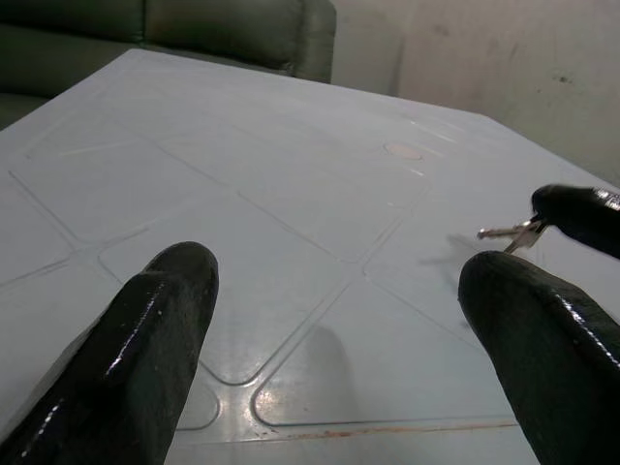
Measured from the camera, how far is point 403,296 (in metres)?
0.22

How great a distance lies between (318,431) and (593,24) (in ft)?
3.69

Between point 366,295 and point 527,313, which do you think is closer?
point 527,313

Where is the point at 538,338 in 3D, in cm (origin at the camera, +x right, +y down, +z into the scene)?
(4.1, 2.0, 7.2)

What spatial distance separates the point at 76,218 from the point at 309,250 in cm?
13.3

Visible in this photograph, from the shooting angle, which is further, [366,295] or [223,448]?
[366,295]

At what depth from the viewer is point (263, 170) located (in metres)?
0.34

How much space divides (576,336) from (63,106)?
0.45m

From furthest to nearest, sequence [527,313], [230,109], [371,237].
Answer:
[230,109] → [371,237] → [527,313]

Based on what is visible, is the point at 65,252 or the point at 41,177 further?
the point at 41,177

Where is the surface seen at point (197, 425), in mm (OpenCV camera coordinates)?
(-39, 64, 129)

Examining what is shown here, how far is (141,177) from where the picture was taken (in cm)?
27.9

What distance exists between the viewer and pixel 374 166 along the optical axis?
16.21 inches

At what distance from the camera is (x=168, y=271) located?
81mm

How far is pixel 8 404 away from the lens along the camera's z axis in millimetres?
122

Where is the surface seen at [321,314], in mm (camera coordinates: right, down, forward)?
(3, 40, 191)

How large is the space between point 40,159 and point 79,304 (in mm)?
162

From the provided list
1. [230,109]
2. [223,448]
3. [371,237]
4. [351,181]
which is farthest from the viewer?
[230,109]

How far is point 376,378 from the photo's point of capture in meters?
0.16

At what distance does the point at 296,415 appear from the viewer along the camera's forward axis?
141 mm

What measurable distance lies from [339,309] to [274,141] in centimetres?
26.2

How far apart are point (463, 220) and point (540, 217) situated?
9.8 centimetres

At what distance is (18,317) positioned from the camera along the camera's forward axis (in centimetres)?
15.3
